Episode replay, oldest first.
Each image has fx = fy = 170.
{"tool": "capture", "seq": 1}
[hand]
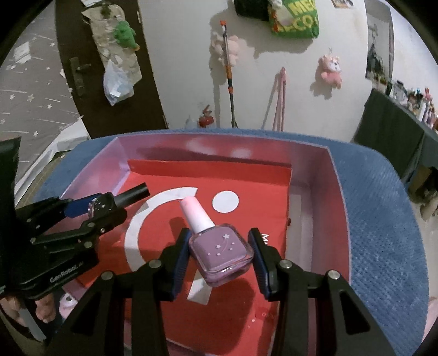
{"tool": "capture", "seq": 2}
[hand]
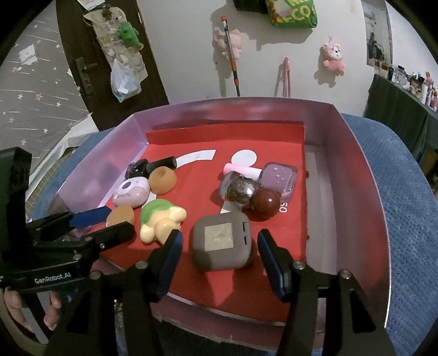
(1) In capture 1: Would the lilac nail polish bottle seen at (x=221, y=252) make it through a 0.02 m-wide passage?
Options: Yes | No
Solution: No
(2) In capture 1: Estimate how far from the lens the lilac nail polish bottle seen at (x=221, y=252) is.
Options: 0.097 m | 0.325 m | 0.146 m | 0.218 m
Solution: 0.097 m
